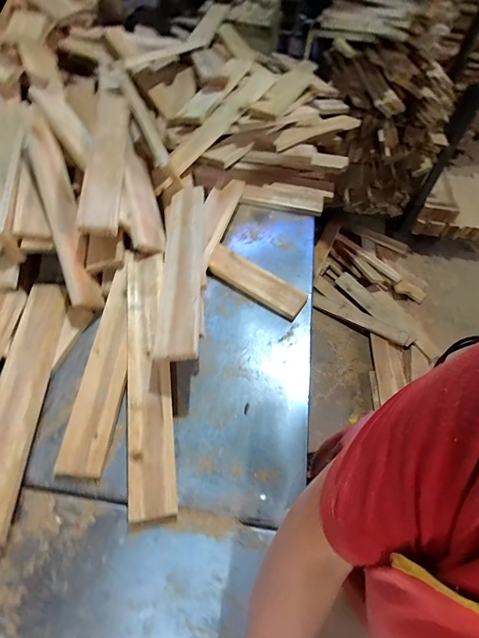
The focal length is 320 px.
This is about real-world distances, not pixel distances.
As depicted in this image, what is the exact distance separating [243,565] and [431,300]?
1873mm

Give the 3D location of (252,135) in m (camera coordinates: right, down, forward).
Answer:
(0.040, -0.546, 1.000)

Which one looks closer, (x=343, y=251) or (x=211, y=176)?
(x=211, y=176)

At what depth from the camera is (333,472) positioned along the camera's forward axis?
0.867 ft

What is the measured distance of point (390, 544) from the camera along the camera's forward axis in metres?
0.20

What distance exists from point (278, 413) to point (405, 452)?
46.7 centimetres

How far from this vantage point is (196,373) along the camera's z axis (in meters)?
0.67

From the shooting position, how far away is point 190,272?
0.70m

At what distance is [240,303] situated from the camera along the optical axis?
811mm

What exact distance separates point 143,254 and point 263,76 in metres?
1.06

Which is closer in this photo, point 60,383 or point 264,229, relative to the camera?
point 60,383

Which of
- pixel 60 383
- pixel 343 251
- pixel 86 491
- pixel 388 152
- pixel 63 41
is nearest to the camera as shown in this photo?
pixel 86 491

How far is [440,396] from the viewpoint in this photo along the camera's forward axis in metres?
0.17

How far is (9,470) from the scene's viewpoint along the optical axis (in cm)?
52.4

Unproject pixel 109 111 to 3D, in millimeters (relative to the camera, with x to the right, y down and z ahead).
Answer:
(-371, -587, 963)

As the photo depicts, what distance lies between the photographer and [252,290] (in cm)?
80.9

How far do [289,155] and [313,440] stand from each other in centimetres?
111.2

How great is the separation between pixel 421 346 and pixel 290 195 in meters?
1.13

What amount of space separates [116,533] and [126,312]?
0.41m

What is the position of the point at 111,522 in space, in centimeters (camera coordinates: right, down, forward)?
(-21.6, 34.7, 51.4)

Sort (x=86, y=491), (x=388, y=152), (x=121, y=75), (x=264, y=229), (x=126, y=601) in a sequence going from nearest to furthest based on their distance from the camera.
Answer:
(x=126, y=601) < (x=86, y=491) < (x=264, y=229) < (x=121, y=75) < (x=388, y=152)

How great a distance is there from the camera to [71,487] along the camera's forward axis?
53.8 centimetres

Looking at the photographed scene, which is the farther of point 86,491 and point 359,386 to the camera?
point 359,386
